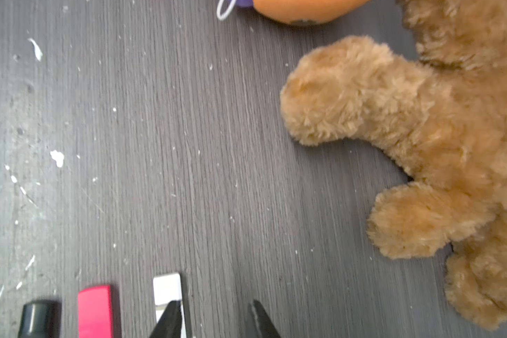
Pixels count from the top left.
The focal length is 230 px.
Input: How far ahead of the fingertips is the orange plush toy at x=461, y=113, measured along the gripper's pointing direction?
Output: about 101 mm
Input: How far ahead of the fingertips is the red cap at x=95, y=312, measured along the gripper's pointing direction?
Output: about 33 mm
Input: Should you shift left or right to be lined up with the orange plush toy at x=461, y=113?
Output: right
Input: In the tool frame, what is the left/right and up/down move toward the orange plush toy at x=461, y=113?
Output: right: 166 mm / up: 53 mm
